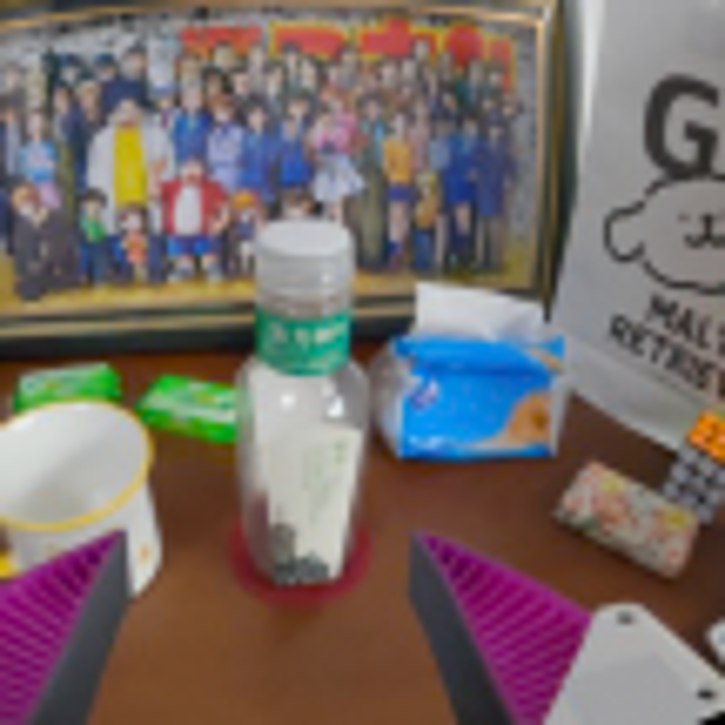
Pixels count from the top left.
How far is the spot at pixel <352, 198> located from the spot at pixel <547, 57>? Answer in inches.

9.2 inches.

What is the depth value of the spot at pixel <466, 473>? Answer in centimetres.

41.9 centimetres.

